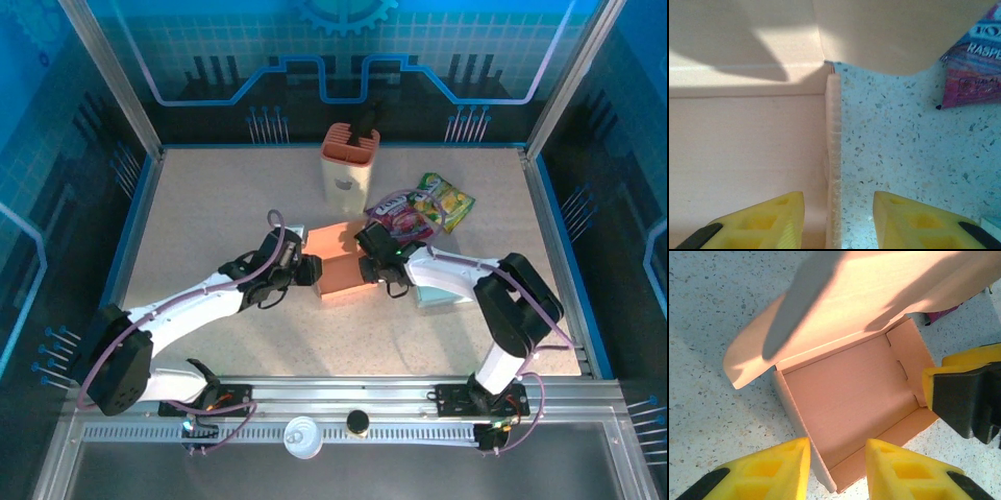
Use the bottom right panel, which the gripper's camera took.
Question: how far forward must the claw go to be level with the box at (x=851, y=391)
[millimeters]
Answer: 114 millimeters from the fingertips.

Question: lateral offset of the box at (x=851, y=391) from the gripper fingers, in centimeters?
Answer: Roughly 1.3 centimeters to the right.

